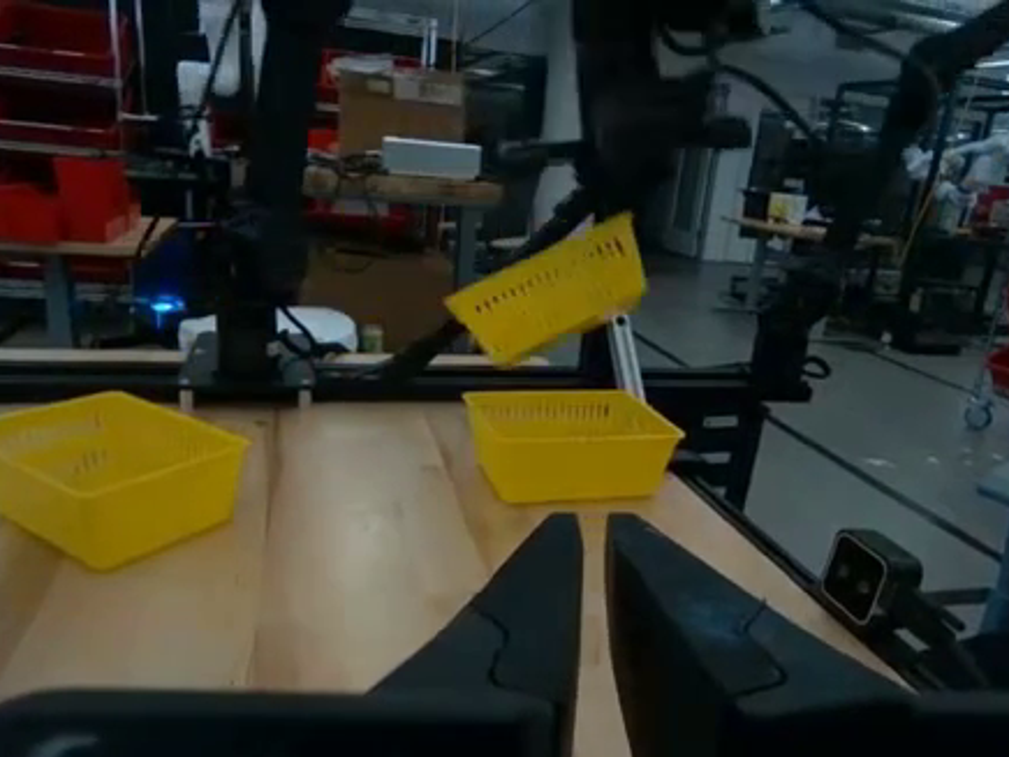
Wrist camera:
Prompt: Could you tell me whether the lifted yellow basket would fit into a gap 0.089 meters wide?
Response: Yes.

Prompt: How big is the lifted yellow basket along its longest side?
Response: The longest measurement of the lifted yellow basket is around 0.150 meters.

